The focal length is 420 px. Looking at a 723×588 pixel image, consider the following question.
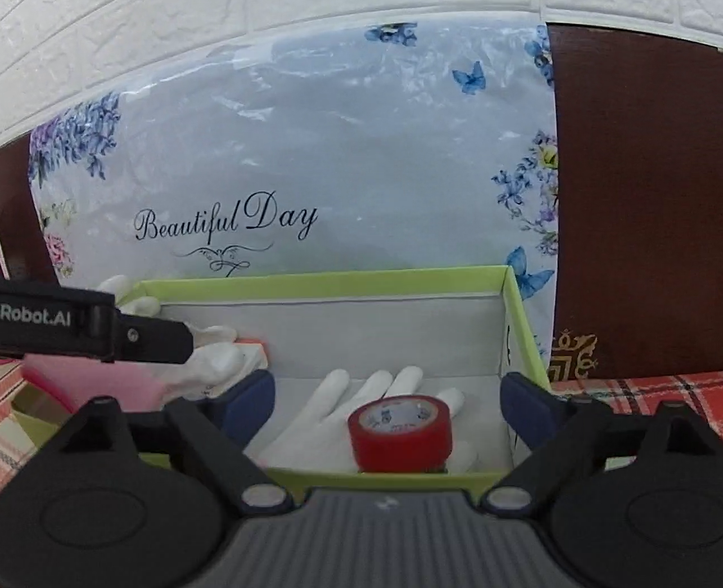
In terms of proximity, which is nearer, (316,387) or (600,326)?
(600,326)

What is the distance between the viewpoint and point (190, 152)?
275 millimetres

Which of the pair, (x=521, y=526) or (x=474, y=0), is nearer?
(x=521, y=526)

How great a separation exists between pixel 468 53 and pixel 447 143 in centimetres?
5.6

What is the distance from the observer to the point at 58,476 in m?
0.05

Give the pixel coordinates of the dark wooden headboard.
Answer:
[666, 201]

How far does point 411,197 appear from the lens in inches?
9.91

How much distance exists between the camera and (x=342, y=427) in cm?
25.5

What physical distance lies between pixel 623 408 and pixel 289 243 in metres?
0.26

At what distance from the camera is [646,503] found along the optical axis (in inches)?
1.84

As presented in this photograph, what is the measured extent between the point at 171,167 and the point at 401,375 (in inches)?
9.01

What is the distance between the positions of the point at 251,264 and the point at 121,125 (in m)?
0.16

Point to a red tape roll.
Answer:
(400, 430)

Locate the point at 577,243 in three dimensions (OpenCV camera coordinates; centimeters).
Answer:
(13.6, -3.1, 23.9)

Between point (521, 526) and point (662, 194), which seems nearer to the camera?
point (521, 526)

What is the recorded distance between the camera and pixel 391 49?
8.50 inches

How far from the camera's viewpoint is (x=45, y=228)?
1.141 feet

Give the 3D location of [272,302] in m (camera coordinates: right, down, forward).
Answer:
(-0.062, 0.006, 0.286)

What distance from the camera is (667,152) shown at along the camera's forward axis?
0.646 feet
